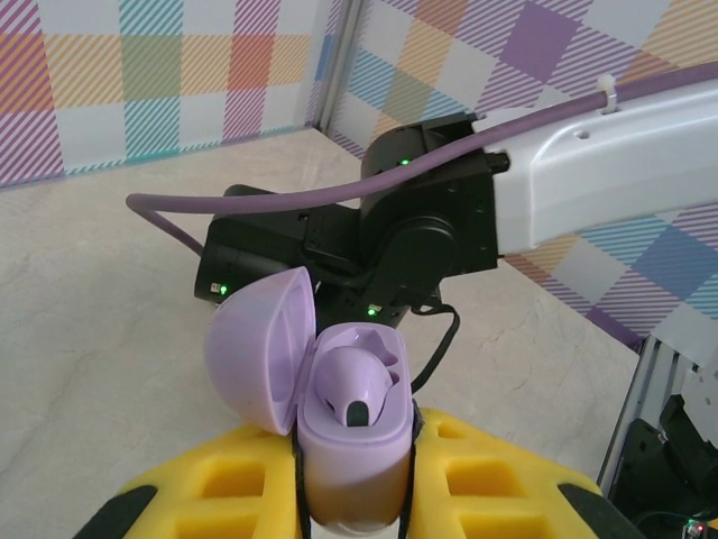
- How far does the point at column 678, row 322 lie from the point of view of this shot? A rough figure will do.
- Estimated at 68 cm.
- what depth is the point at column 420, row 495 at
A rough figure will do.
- Roughly 6 cm.
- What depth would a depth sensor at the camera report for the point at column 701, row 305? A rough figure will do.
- I'd estimate 65 cm.
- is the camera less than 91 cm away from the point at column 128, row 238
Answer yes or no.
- yes
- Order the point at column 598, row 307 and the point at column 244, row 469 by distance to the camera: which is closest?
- The point at column 244, row 469 is the nearer one.
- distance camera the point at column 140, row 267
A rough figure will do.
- Depth: 50 cm.
